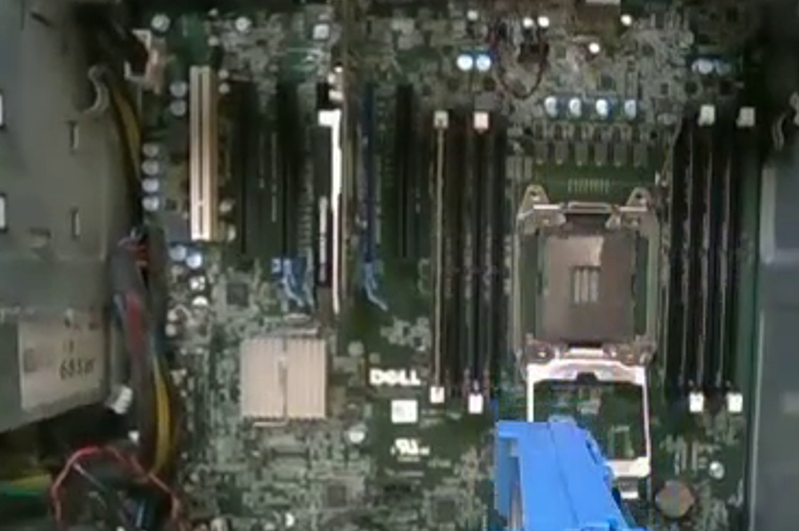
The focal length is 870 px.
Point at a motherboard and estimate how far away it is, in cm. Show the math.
Location: (447, 216)
Endpoints: (171, 262), (752, 258)
Size in pixels = sqrt((752 - 171)^2 + (262 - 258)^2) = 581 px
True size: about 31.1 cm
Depth = focal length * true size / size in pixels = 870 * 31.1 / 581 = 46.6 cm
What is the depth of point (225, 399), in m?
0.465
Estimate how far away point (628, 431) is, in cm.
47.6
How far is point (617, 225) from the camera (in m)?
0.462
